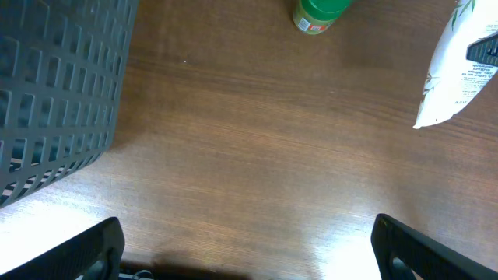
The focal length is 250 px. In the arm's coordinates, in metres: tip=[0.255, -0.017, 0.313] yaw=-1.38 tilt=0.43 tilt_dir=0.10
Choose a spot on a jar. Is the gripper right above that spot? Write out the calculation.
Jar: at (319, 14)
Where the gripper would land: (241, 156)
Offset right in the picture ≈ 0.105 m
Offset up in the picture ≈ 0.203 m
Picture right, in the arm's axes = (cos(yaw), sin(yaw)) = (cos(-1.38), sin(-1.38)) = (0.190, -0.982)
Picture up, in the arm's axes = (-sin(yaw), cos(yaw)) = (0.982, 0.190)
Move = offset right × picture right + offset up × picture up = 0.105 × (0.190, -0.982) + 0.203 × (0.982, 0.190) = (0.219, -0.065) m
Goal = tip + move = (0.255, -0.017) + (0.219, -0.065) = (0.474, -0.082) m
Distance to move = √(0.219² + (-0.065)²) = 0.228 m
Lined up (within 0.02 m)? 0.228 ≥ 0.02, so no
